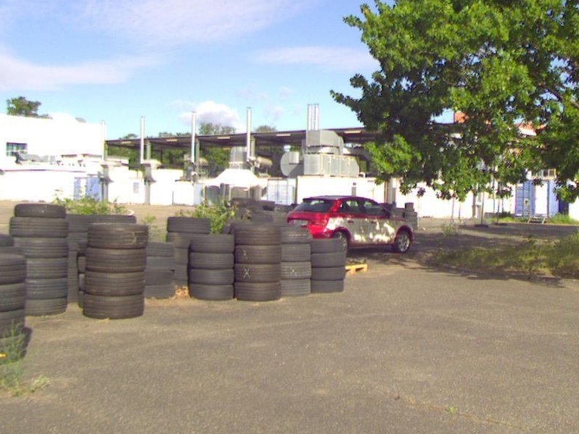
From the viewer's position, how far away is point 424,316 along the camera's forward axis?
28.9 ft

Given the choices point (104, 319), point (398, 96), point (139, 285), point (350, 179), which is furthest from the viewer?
point (350, 179)

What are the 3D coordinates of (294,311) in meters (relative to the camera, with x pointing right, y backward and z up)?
(0.07, -9.07, -1.12)

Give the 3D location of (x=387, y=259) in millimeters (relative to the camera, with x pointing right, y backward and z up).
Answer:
(2234, -16622, -933)

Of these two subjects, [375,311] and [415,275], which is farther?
[415,275]

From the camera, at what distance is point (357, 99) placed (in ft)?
48.7

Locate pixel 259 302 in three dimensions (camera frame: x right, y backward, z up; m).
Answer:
(-0.40, -9.86, -1.10)

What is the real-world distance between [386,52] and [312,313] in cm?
559

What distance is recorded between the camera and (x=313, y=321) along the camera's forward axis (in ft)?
27.4

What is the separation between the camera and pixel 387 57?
41.1 ft

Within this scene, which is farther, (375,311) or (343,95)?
(343,95)

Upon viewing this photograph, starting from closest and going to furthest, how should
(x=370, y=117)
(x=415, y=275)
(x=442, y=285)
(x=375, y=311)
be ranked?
1. (x=375, y=311)
2. (x=442, y=285)
3. (x=415, y=275)
4. (x=370, y=117)

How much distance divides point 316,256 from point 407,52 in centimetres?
403

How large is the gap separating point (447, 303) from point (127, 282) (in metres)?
4.36

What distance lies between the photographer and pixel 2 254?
617 centimetres

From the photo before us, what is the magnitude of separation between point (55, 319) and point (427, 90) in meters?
9.46

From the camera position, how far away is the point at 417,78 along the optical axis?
52.3 ft

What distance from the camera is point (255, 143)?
74607 mm

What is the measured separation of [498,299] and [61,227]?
600cm

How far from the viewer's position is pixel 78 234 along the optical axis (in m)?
9.32

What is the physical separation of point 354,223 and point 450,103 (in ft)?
17.6

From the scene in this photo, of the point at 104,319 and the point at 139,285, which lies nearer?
the point at 104,319

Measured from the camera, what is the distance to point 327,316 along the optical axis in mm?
8687
